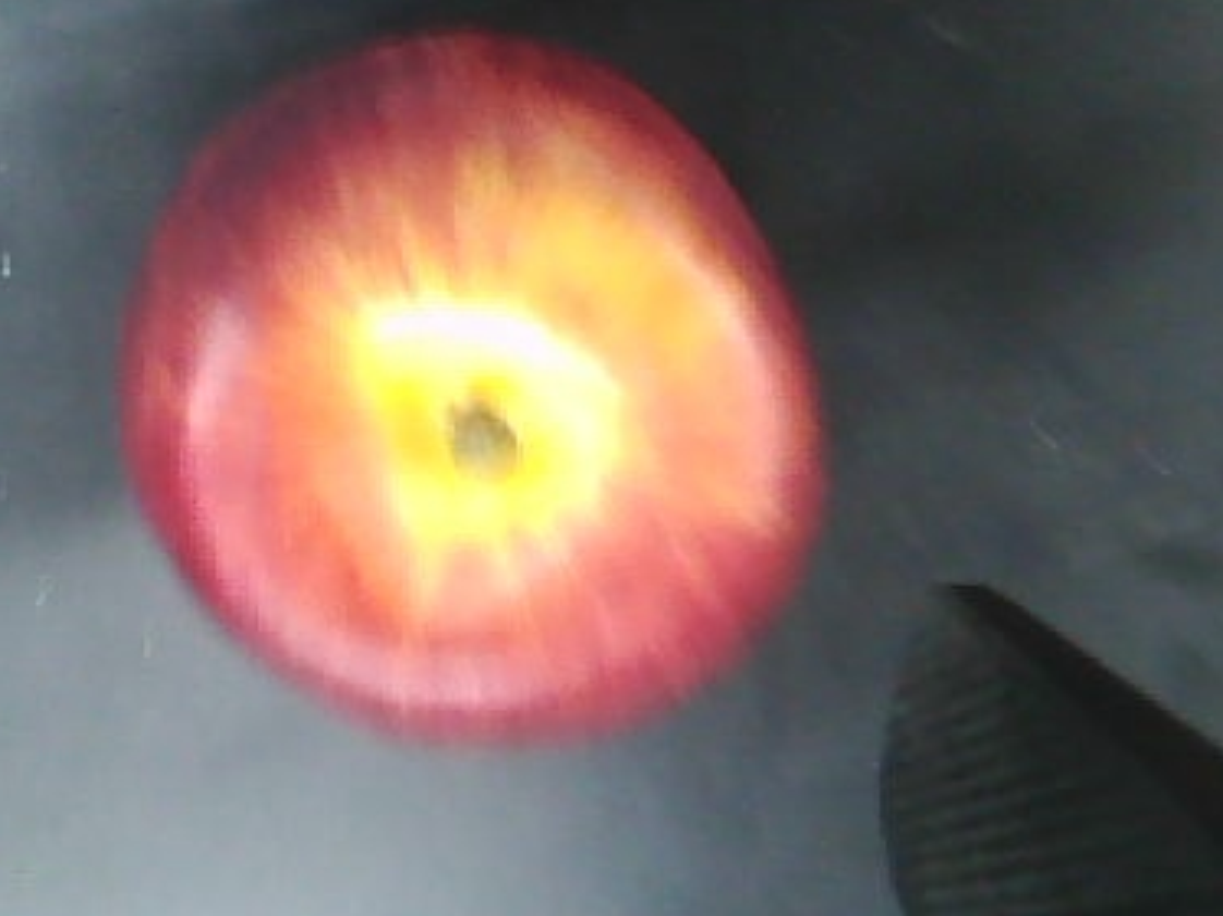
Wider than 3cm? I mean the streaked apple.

yes

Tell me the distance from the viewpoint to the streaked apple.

16.1cm

